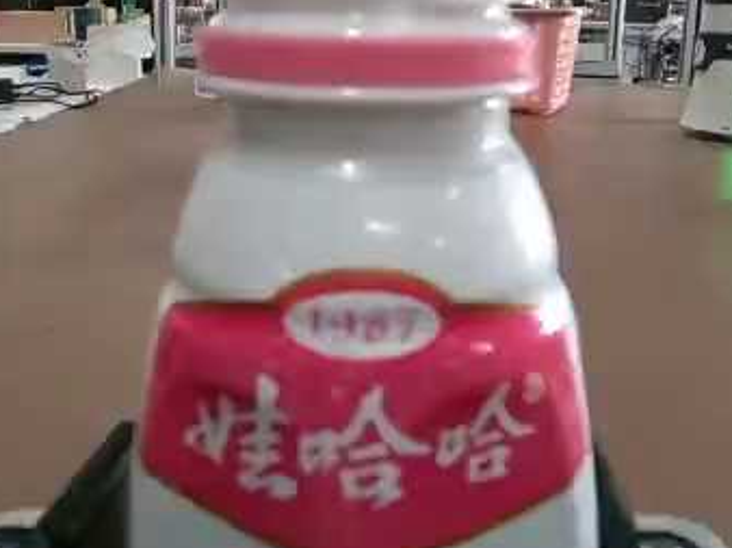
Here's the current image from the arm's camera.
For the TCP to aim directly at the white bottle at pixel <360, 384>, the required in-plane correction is 0.5 cm to the right and 3.9 cm up.
